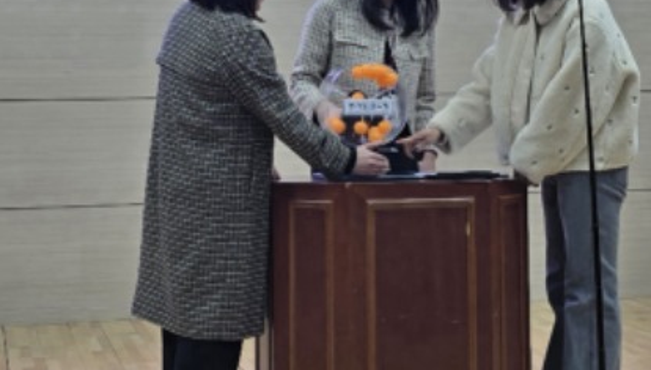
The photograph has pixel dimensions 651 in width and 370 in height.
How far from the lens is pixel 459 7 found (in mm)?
6471

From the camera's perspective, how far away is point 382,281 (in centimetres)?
348

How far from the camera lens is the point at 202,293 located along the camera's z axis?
11.3 feet

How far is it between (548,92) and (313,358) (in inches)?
35.9

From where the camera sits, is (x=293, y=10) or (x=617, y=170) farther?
(x=293, y=10)

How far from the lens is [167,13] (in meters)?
6.15

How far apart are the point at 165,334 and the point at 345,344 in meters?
0.49

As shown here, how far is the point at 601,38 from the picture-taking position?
361 centimetres

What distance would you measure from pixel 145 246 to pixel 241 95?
1.63 feet

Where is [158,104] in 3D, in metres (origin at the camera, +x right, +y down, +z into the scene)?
(-0.43, -0.21, 3.54)

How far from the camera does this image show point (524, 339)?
3684mm

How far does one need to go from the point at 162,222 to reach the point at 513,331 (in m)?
0.95

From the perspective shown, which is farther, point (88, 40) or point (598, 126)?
point (88, 40)

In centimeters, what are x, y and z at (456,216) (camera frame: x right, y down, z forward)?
(33, 8, 352)

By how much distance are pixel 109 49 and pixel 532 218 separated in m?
2.17

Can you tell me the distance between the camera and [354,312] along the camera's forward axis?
347 centimetres

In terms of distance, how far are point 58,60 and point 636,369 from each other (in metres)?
2.75

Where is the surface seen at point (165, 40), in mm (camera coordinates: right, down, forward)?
(-412, -373, 3542)

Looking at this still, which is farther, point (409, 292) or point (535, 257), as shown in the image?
point (535, 257)

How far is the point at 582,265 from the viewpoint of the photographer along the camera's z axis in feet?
12.2

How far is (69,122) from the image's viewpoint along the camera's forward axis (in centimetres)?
605
